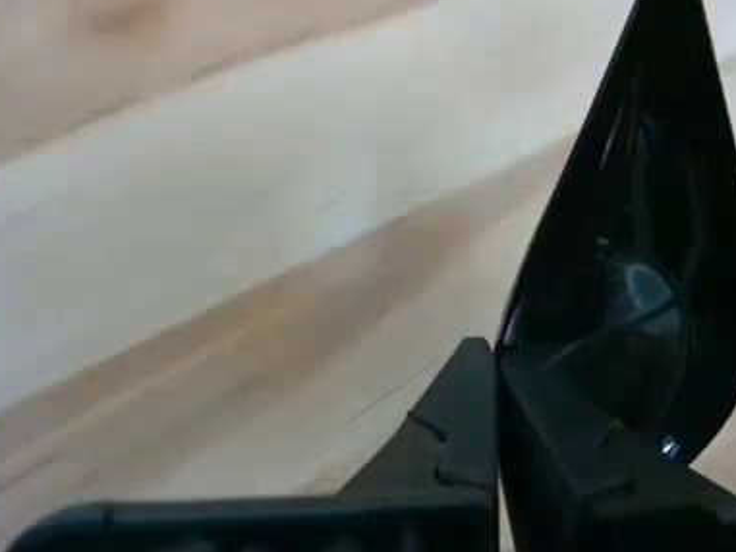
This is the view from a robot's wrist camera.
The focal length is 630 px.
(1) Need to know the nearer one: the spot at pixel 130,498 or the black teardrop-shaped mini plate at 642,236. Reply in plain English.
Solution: The nearer to the camera, of the spot at pixel 130,498 and the black teardrop-shaped mini plate at 642,236, is the black teardrop-shaped mini plate at 642,236.
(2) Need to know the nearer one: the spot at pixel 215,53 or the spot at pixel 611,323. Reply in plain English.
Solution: The nearer to the camera, of the spot at pixel 215,53 and the spot at pixel 611,323, is the spot at pixel 611,323.
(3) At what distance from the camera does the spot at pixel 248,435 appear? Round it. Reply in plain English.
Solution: The distance from the camera to the spot at pixel 248,435 is 6 inches.
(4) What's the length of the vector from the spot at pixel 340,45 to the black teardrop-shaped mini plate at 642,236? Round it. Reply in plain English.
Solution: The distance of the spot at pixel 340,45 from the black teardrop-shaped mini plate at 642,236 is about 3 inches.
